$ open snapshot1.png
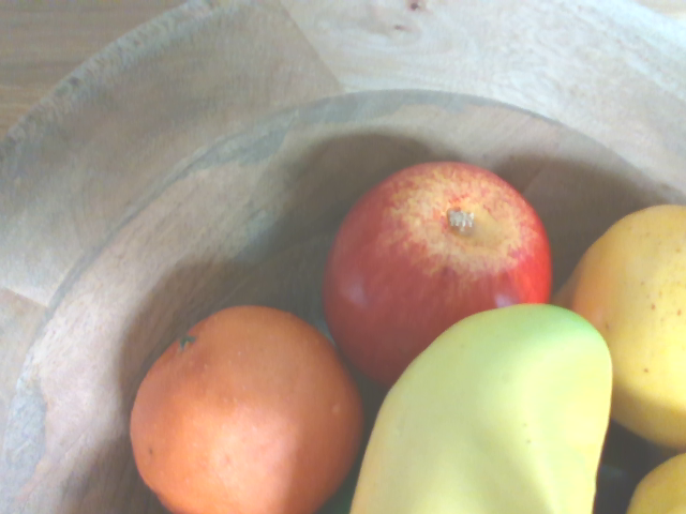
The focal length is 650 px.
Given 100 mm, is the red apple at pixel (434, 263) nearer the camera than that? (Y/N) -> N.
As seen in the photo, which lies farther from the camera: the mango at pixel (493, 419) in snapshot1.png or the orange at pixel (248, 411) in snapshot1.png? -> orange
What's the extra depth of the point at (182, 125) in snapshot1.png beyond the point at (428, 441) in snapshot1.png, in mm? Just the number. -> 61
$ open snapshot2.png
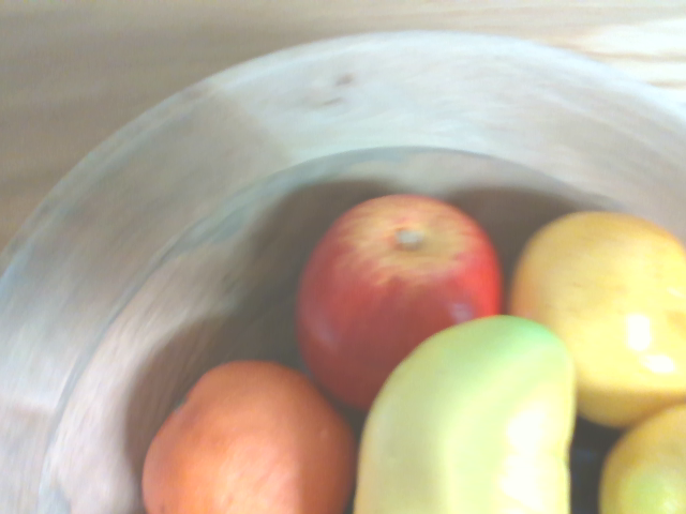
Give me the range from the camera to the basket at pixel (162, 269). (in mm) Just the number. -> 248
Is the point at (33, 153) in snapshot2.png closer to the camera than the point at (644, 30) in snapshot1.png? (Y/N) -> N.
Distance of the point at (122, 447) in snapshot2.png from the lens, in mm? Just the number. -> 251
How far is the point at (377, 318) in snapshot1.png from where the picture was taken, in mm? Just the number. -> 201
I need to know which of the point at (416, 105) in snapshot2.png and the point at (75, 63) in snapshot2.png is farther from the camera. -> point at (75, 63) in snapshot2.png
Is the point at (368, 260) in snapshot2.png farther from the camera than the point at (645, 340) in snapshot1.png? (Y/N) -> Y.
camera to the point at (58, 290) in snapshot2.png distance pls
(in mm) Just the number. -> 226
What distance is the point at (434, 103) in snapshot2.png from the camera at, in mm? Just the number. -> 239
